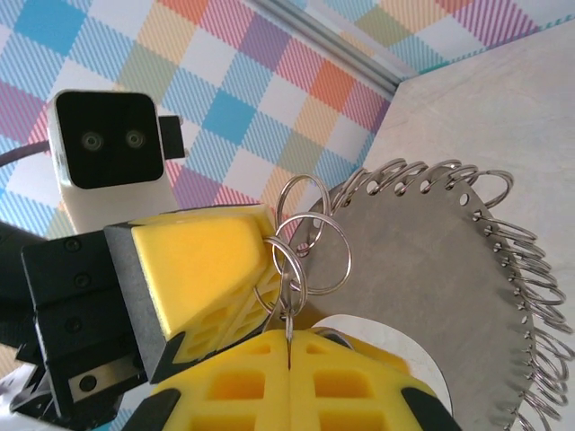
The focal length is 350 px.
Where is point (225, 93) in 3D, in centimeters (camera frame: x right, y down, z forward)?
(-11.9, -25.2, 72.3)

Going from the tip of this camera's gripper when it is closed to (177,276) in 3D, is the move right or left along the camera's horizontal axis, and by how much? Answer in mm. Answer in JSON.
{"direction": "left", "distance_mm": 31}

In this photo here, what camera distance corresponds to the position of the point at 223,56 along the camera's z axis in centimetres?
71.3

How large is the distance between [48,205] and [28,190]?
41 millimetres

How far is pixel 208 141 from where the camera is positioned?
0.725 metres

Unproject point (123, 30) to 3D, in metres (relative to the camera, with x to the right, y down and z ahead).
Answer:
(-0.299, -0.348, 0.654)

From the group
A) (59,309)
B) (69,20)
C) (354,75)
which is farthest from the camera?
(354,75)

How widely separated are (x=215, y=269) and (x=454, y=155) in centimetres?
52.3

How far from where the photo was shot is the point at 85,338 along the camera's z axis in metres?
0.133

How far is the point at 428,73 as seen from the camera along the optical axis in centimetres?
68.9

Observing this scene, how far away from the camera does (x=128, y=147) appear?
0.160 meters

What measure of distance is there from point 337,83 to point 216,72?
272 millimetres

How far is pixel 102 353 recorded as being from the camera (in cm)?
13.8

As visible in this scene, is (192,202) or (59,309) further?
(192,202)

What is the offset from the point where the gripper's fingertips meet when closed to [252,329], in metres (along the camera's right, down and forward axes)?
(-0.013, 0.007, 0.037)

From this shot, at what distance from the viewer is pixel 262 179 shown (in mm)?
769

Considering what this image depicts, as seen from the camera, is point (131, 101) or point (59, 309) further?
point (131, 101)

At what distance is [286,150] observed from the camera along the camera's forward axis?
30.61 inches

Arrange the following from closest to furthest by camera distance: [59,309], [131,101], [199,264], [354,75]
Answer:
[199,264] → [59,309] → [131,101] → [354,75]

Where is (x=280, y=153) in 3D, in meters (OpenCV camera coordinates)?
(-0.005, -0.138, 0.775)

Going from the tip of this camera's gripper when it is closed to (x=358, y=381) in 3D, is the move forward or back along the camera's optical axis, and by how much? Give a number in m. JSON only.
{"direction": "back", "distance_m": 0.022}

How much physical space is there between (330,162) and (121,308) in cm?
71.3

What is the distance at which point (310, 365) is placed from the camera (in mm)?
72

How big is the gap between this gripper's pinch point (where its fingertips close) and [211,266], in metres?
0.030

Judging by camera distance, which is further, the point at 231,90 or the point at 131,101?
the point at 231,90

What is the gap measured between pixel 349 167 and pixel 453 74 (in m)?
0.294

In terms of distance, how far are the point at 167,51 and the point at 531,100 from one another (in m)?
0.615
